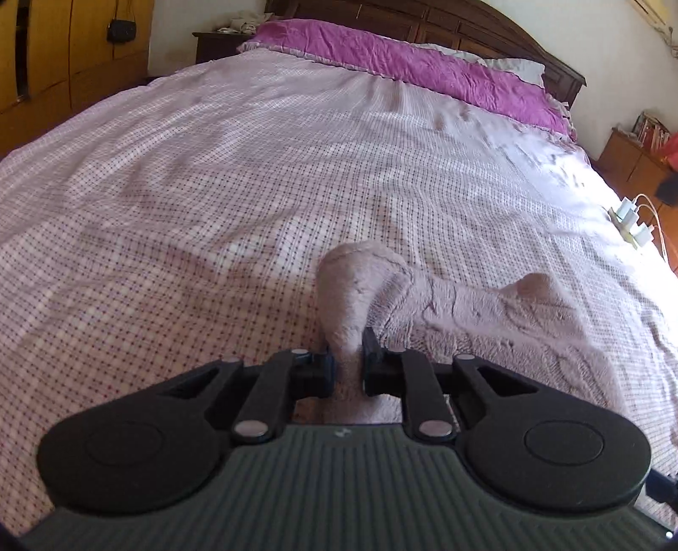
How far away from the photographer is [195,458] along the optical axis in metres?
0.05

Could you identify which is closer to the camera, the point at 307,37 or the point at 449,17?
the point at 307,37

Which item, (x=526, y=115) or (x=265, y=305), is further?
(x=526, y=115)

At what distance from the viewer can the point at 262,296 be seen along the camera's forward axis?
0.651 ft

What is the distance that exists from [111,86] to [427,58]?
1.93 meters

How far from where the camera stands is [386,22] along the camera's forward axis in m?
1.40

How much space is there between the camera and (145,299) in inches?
6.91

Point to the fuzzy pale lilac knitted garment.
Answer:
[487, 322]

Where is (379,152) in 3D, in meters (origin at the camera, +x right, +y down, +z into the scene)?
(0.053, -0.158, 0.430)

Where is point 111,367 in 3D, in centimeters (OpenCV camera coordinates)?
(-12.8, 5.9, 13.3)

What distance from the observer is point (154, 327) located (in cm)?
16.2

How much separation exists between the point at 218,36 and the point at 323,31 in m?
0.67

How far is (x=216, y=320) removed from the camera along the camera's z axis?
18.1cm

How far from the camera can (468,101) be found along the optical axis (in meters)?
1.18

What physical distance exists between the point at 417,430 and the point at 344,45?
54.22 inches

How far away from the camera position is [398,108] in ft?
2.27

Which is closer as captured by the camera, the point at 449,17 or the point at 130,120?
the point at 130,120

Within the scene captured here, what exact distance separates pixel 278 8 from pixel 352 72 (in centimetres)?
100.6
